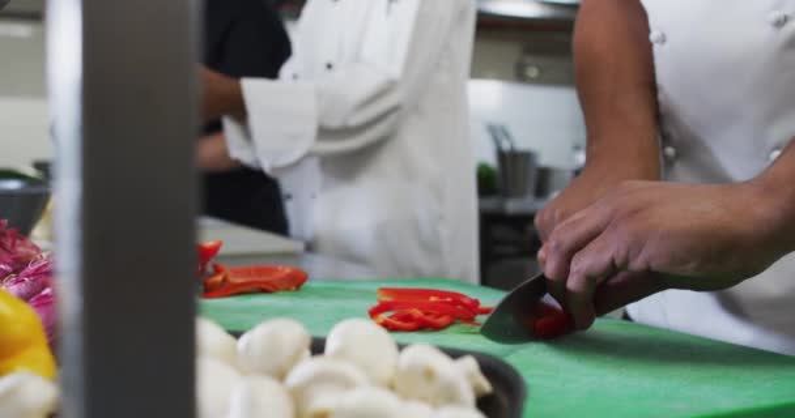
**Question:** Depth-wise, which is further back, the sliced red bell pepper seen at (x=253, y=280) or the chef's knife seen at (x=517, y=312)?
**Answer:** That would be the sliced red bell pepper.

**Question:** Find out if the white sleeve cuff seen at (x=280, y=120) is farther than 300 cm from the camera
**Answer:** no

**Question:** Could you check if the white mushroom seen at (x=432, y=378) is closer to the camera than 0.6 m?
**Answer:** no

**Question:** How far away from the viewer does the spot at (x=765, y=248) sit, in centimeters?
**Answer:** Its depth is about 105.5 cm.

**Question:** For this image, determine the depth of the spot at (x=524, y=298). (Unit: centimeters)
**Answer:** The camera is 117.6 cm from the spot at (x=524, y=298).

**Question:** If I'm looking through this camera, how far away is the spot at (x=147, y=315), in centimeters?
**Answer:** Looks like 65.3 cm.

